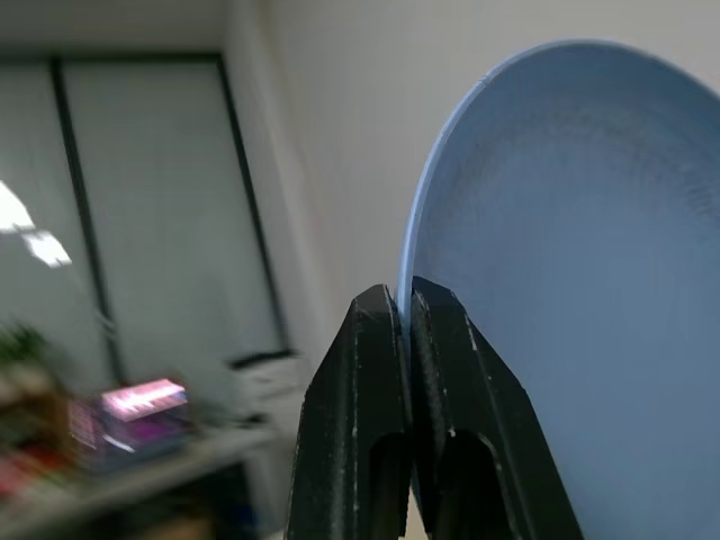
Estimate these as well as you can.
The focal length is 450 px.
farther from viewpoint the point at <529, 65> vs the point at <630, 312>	The point at <630, 312>
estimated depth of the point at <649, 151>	16 cm
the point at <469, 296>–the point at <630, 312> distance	6 cm
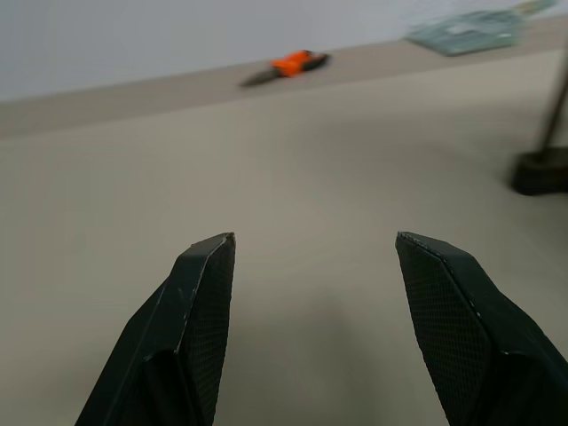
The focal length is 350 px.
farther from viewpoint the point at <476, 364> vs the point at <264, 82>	The point at <264, 82>
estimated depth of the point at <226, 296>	9 cm
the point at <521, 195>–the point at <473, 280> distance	18 cm
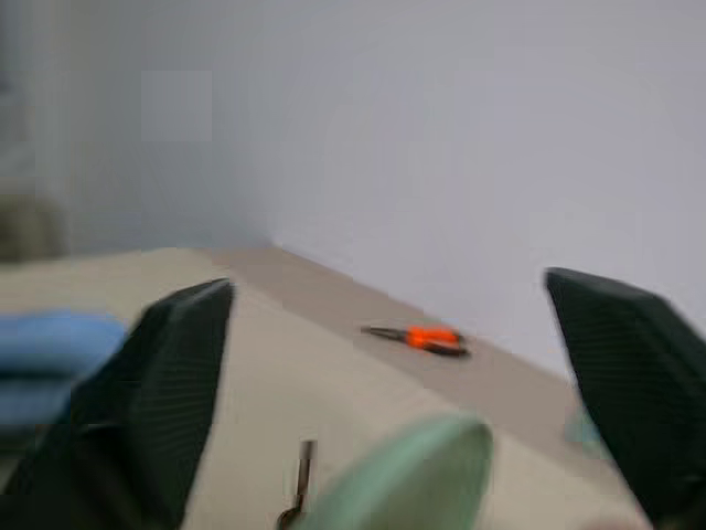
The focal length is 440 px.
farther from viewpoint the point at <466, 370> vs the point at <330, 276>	The point at <330, 276>
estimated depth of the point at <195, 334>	8 cm
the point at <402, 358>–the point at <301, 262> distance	36 cm
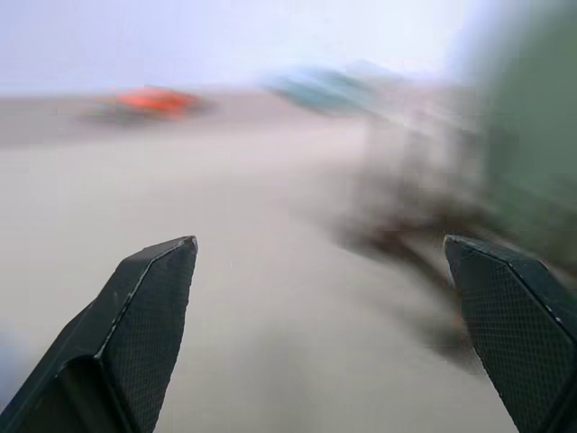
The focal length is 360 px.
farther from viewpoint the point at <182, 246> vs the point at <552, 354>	The point at <182, 246>
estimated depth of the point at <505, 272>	7 cm
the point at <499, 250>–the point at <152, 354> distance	8 cm
